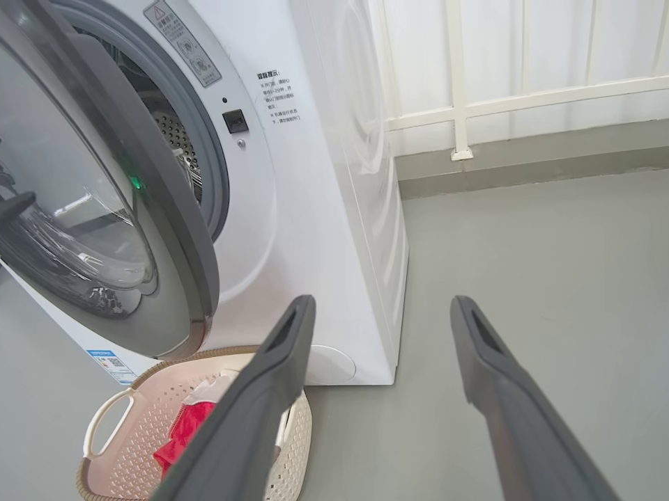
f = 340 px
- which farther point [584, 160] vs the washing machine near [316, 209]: Point [584, 160].
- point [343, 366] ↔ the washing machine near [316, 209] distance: 30.0 cm.
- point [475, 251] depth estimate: 90.8 cm.
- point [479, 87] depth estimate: 122.8 cm.
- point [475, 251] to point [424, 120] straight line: 59.8 cm.
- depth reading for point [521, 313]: 68.5 cm.
